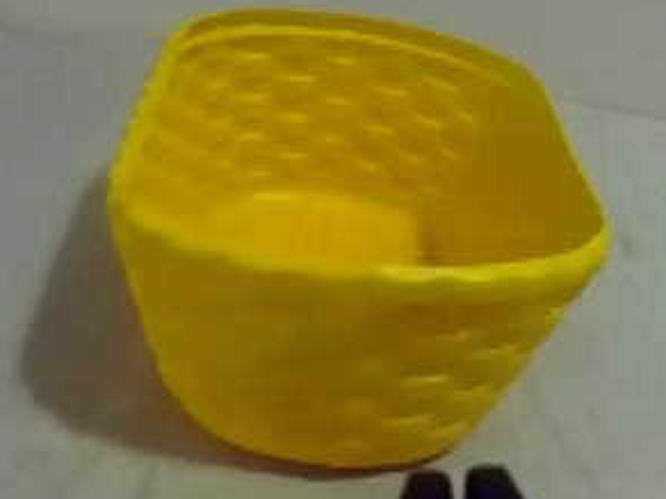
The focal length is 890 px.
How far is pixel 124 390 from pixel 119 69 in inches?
13.18

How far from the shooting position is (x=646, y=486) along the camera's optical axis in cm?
37.0

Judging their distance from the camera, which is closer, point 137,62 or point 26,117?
point 26,117

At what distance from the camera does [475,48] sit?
18.50 inches

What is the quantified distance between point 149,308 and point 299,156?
0.21 m

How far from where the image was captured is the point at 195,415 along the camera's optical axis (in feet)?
1.16

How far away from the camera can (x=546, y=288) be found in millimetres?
301

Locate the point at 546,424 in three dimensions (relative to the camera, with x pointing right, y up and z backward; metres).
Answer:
(0.099, -0.081, -0.397)

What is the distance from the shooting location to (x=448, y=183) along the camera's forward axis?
0.50 m

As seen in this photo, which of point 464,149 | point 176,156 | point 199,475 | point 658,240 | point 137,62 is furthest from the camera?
point 137,62

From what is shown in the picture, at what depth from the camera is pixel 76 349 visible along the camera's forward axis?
1.304 ft

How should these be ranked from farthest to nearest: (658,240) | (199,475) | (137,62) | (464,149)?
(137,62) → (658,240) → (464,149) → (199,475)

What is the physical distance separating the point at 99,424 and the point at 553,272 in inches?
7.83

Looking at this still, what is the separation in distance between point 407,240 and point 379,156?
0.05m

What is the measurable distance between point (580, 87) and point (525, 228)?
0.33 metres

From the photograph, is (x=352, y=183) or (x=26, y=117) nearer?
(x=352, y=183)

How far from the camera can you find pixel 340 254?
479 millimetres

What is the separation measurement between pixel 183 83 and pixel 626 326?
0.27 m

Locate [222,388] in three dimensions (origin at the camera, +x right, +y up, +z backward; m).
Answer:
(-0.042, -0.052, -0.331)

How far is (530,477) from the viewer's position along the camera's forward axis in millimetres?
368

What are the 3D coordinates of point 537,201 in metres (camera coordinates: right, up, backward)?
(0.094, 0.023, -0.400)

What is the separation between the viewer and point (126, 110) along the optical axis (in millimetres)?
589

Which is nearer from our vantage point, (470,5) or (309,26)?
(309,26)
